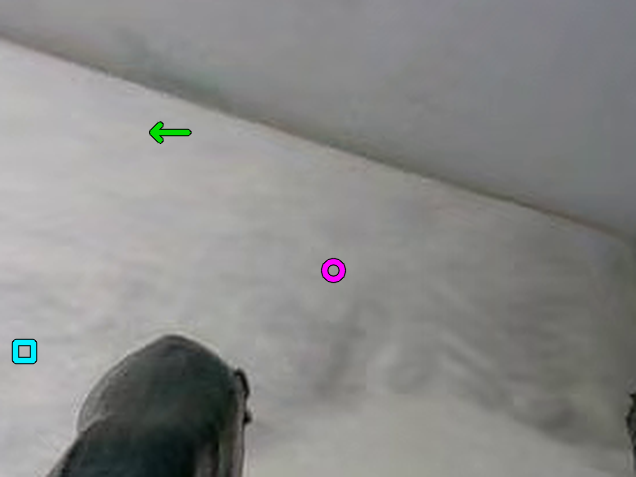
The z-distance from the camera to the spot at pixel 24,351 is 0.626 m.
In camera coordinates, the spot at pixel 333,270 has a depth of 0.836 m.
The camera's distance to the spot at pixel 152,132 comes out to 1.021 m.
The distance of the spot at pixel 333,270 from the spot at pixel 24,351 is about 0.299 m.
